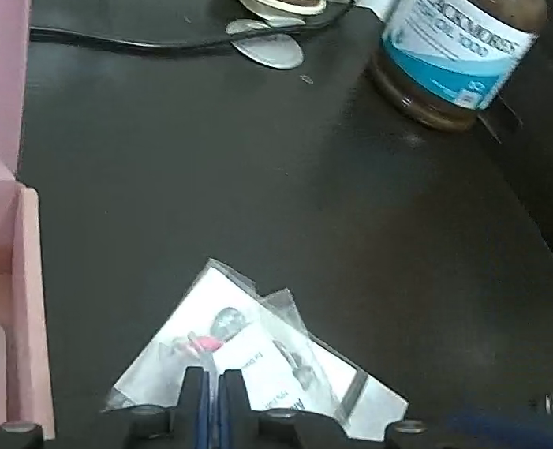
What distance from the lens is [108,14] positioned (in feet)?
1.263

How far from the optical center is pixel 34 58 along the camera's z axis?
1.079ft

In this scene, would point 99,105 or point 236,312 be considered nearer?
point 236,312

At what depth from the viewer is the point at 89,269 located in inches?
9.98

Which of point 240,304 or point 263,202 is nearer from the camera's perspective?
point 240,304

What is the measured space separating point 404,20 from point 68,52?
0.776 feet

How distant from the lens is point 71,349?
22.6 centimetres

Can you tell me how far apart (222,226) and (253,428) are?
0.198 m

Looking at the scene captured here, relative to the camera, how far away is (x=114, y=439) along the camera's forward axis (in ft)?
0.288

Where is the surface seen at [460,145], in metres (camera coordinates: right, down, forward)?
(0.144, -0.062, 0.444)

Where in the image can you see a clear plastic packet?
(252, 352)

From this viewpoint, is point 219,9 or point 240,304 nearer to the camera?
point 240,304

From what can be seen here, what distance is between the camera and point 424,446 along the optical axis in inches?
3.43

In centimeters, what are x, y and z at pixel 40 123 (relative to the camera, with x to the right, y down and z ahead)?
(-12.6, -5.5, 29.8)

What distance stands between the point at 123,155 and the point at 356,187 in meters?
0.141

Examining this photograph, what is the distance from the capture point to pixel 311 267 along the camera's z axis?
0.305 metres

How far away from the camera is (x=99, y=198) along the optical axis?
0.920 ft

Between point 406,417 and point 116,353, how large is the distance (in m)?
0.138
